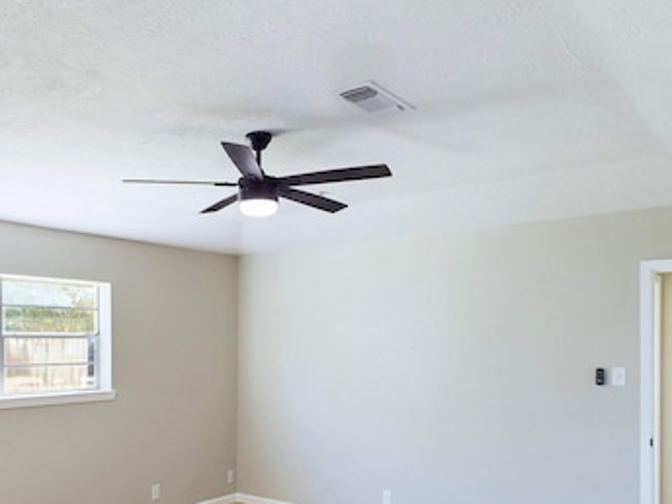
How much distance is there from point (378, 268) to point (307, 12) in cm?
383

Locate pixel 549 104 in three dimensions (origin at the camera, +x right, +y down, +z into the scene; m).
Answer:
(0.86, -0.59, 2.96)

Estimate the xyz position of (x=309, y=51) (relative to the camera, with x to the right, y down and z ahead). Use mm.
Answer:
(-101, -662, 2333)

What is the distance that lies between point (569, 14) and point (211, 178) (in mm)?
2274

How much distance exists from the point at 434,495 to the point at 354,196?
252 centimetres

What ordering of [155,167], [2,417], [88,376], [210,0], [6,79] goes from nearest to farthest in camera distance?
[210,0] → [6,79] → [155,167] → [2,417] → [88,376]

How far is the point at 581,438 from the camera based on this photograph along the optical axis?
4.79m

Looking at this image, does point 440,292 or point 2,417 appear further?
point 440,292

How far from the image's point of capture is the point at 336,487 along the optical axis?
18.9ft

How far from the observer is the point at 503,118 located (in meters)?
3.12

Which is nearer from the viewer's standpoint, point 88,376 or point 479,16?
point 479,16

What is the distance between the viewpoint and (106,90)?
2.58 m

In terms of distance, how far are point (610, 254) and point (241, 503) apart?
395cm

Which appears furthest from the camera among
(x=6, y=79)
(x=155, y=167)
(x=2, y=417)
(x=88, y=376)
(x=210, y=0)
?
(x=88, y=376)

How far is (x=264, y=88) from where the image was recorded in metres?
2.65

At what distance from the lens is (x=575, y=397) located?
485 centimetres

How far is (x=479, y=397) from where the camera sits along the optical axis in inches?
205

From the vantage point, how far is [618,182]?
4263 millimetres

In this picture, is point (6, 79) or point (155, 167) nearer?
point (6, 79)

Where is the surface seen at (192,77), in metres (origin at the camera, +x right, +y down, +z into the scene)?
(-0.54, -0.64, 2.49)

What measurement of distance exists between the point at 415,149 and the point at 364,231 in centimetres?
205

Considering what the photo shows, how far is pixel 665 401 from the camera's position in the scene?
219 inches

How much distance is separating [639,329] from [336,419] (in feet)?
8.20
